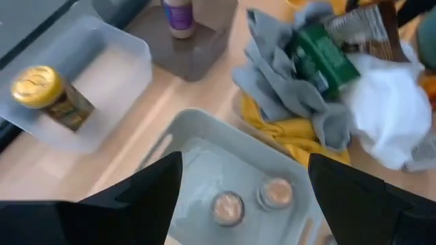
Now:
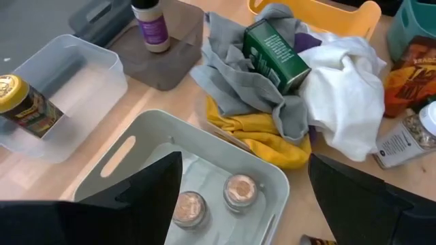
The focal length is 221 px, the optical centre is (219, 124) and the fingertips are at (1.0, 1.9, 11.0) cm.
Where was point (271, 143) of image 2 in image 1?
[311, 150]
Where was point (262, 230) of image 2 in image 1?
[295, 231]
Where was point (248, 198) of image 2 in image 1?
[285, 200]
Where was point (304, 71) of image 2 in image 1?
[353, 78]
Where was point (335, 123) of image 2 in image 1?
[379, 133]
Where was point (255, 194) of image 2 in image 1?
[292, 198]
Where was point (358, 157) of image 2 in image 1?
[394, 165]
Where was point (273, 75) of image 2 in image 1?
[320, 79]
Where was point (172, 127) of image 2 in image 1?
[207, 126]
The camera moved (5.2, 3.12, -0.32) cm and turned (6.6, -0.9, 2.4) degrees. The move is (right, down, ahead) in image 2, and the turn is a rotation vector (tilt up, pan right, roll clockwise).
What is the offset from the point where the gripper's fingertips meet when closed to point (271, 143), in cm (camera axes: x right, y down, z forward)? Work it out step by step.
In image 1: (311, 150)
Lens distortion: small
Corrected for the turn = (311, 150) rotated by (-6.6, 0.9, -2.4) degrees = (319, 172)
Parallax in x = 319 − 271 = 48 px
Pixels from centre = 319 − 219 = 100 px
Depth = (focal length × move right − pixels from centre × move ahead) ÷ parallax = (221 × 5.2 − 100 × (-0.32)) ÷ 48 = (1149.2 − (-32)) ÷ 48 = 1181.2 ÷ 48 = 24.6 cm
Right of the camera = (x − centre x) × depth ÷ focal length = (271 − 219) × 24.6 ÷ 221 = 5.8 cm
Down from the camera = (y − centre y) × depth ÷ focal length = (143 − 124) × 24.6 ÷ 221 = 2.1 cm
From the fingertips = (right, down, depth) − fingertips = (5.8, 2.1, 24.6) − (1.0, 1.9, 11.0) = (4.8, 0.2, 13.6) cm
Between the fingers? no
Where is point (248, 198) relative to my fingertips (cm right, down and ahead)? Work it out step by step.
In image 1: (285, 200)
Lens distortion: small
Corrected for the turn = (285, 200) rotated by (-6.6, 0.9, -2.4) degrees = (296, 227)
Parallax in x = 296 − 248 = 48 px
Pixels from centre = 296 − 219 = 77 px
Depth = (focal length × move right − pixels from centre × move ahead) ÷ parallax = (221 × 5.2 − 77 × (-0.32)) ÷ 48 = (1149.2 − (-24.64)) ÷ 48 = 1173.84 ÷ 48 = 24.5 cm
Right of the camera = (x − centre x) × depth ÷ focal length = (248 − 219) × 24.5 ÷ 221 = 3.2 cm
Down from the camera = (y − centre y) × depth ÷ focal length = (198 − 124) × 24.5 ÷ 221 = 8.2 cm
From the fingertips = (right, down, depth) − fingertips = (3.2, 8.2, 24.5) − (1.0, 1.9, 11.0) = (2.2, 6.3, 13.5) cm
Between the fingers? no
